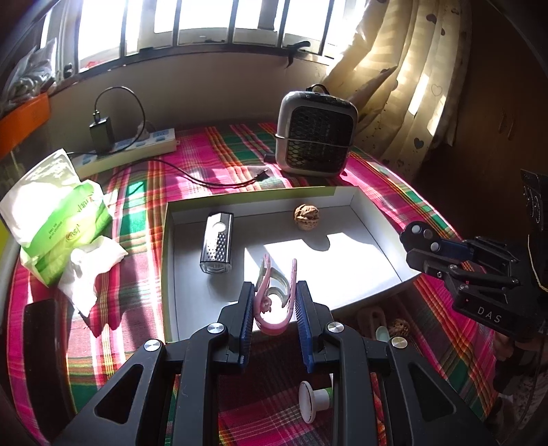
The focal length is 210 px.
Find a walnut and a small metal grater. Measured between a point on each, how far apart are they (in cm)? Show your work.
Walnut: at (306, 217), depth ~ 22.7 cm
Small metal grater: at (218, 244), depth ~ 18.5 cm
Gap in the image plane ~ 8.9 cm
Depth gap = 22.7 - 18.5 = 4.2 cm
Straight-line distance = sqrt(gap in the image plane**2 + depth gap**2) = sqrt(8.9**2 + 4.2**2) = 9.8 cm
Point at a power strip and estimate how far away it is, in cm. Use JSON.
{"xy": [137, 148], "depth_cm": 30.6}
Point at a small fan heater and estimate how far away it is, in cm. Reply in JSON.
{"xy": [315, 137], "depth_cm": 27.6}
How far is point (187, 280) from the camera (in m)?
0.179
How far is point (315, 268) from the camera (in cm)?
20.8
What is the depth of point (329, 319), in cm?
8.5
